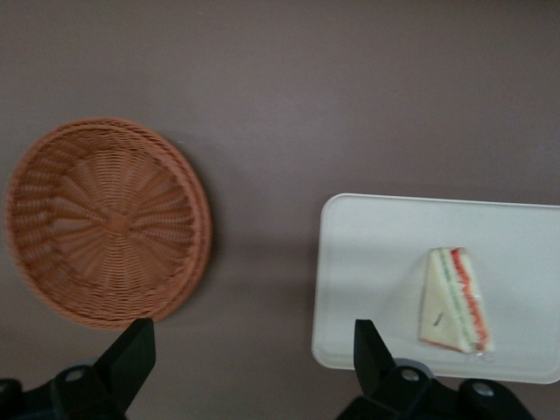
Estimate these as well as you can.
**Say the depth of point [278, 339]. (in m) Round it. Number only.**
0.52

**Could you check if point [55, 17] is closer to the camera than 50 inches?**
Yes

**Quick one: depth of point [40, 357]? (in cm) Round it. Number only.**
54

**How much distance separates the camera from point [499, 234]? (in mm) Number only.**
485

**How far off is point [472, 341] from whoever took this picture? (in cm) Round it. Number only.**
45

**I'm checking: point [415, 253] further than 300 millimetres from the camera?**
Yes

